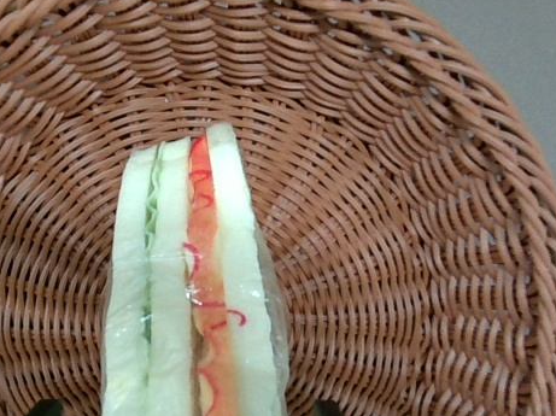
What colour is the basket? Reddish brown
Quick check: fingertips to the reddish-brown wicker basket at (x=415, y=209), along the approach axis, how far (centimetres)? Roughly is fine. Roughly 6 cm
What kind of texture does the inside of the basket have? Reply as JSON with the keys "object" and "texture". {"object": "basket", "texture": "woven"}
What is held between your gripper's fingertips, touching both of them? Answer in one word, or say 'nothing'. Nothing
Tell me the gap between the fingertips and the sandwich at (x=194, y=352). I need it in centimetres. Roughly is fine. Roughly 4 cm
